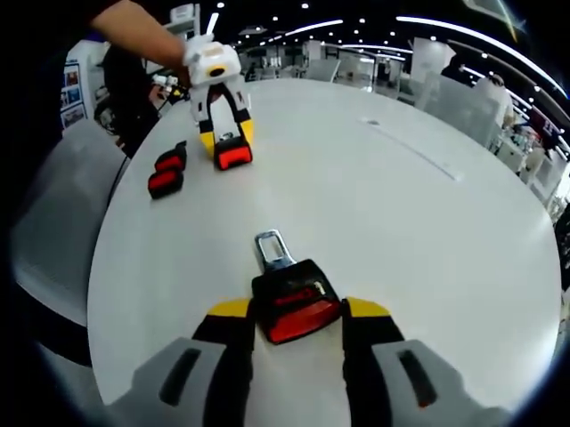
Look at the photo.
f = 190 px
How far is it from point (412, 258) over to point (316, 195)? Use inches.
5.1 inches.

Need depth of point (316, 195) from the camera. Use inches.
8.6 inches.

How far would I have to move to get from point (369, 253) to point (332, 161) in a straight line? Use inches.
6.5 inches.

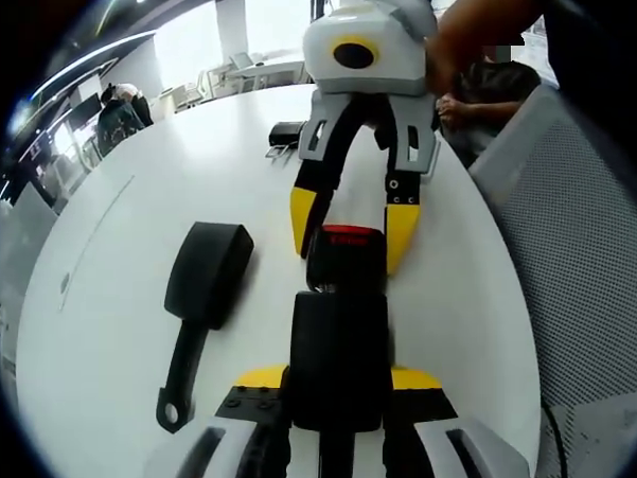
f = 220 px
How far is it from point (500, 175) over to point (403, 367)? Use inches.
9.9 inches.

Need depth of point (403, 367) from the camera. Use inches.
4.5 inches.

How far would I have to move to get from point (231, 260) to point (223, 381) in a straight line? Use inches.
3.2 inches.

